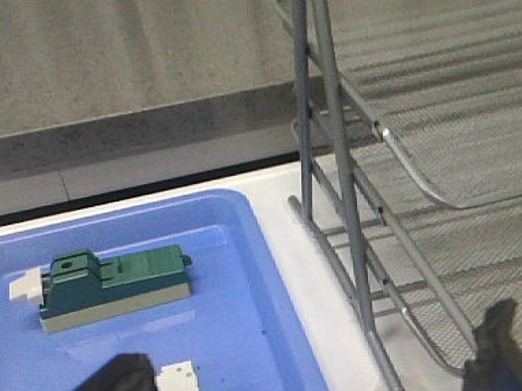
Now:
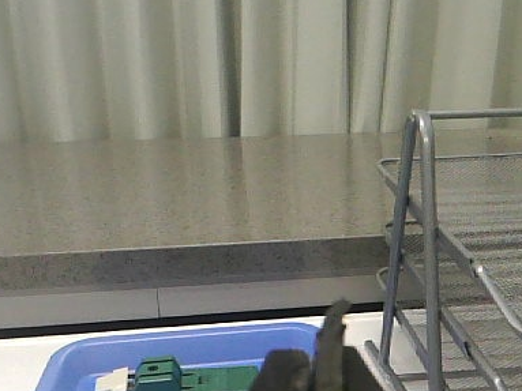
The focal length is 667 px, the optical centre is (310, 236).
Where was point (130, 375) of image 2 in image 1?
[44, 274]
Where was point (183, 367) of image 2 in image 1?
[101, 255]
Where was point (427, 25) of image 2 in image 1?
out of view
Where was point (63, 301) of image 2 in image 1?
out of view
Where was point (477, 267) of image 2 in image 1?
[383, 130]
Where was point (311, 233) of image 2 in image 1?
[215, 87]
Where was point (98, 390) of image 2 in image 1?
[13, 296]
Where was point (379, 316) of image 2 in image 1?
[298, 169]
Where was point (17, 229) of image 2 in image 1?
out of view
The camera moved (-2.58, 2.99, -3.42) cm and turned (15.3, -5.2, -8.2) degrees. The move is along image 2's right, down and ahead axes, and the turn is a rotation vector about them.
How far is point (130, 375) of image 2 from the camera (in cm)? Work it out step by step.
In image 1: (44, 274)
Lens distortion: small
With the camera's turn undone = (44, 274) rotated by (-15.3, 5.2, 8.2) degrees = (86, 419)
Shift in x = 86 - 130 = -44 px
Pixels from centre = 86 - 310 = -224 px
Depth = (focal length * move right - pixels from centre * move ahead) / shift = (667 * (-2.58) - (-224) * (-3.42)) / (-44) = (-1720.86 - 766.08) / (-44) = -2486.94 / (-44) = 56.5 cm
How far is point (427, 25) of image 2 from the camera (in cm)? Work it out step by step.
In image 1: out of view, so can't triangulate
Depth by eye ~ 131.0 cm
